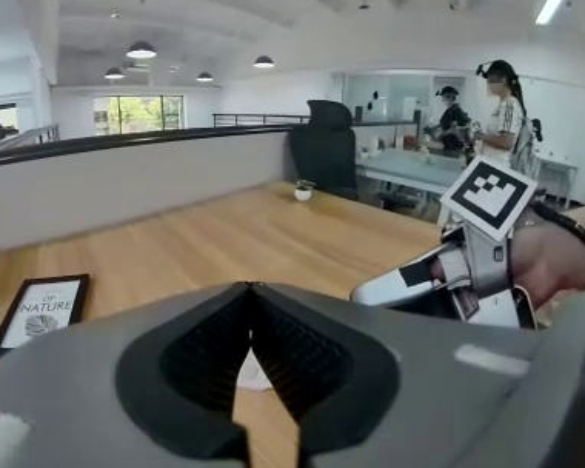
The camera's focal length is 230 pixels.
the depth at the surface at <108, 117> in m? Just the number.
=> 3.98
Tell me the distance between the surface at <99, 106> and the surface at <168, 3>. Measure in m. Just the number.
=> 2.93
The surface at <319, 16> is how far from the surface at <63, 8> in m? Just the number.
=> 5.71
